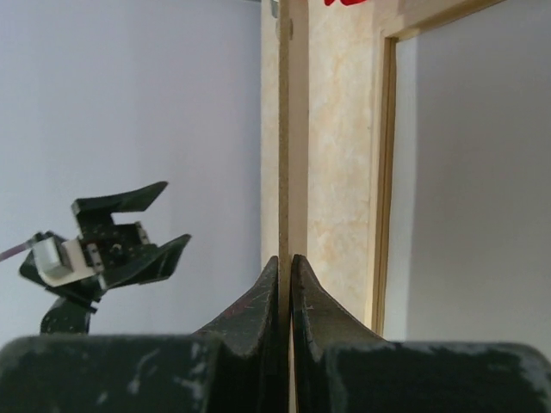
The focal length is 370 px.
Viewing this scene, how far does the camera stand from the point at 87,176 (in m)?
0.832

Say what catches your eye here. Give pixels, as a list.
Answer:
- board (283, 129)

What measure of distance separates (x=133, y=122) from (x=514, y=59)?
0.763 metres

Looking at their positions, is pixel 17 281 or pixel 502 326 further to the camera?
pixel 17 281

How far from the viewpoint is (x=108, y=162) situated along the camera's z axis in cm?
84.1

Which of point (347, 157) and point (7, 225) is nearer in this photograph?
point (347, 157)

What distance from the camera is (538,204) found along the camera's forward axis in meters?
0.253

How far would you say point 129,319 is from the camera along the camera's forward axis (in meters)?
0.910

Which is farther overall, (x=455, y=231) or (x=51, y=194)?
(x=51, y=194)

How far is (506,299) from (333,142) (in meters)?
0.328

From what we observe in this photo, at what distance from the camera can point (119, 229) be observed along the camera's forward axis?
0.551 metres

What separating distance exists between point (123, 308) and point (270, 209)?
424 mm

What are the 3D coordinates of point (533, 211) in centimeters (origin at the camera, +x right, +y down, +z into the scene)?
(18.8, 0.3, 25.7)

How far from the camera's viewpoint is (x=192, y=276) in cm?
94.3

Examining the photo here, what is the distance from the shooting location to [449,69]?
326 mm

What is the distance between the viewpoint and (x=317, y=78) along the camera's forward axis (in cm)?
58.5

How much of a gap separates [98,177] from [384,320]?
684mm

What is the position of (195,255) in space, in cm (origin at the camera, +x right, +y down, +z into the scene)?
(-19.7, 12.0, 93.5)
